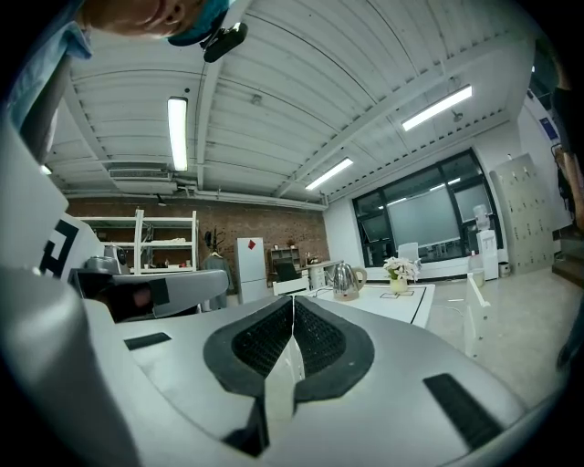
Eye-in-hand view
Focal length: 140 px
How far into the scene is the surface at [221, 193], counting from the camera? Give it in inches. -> 104.9 in
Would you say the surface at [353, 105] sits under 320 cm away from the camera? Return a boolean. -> true
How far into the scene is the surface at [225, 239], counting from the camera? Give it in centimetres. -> 290.3 cm
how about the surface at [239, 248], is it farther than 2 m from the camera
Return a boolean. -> true
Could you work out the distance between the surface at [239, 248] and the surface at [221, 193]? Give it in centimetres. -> 124.2 cm
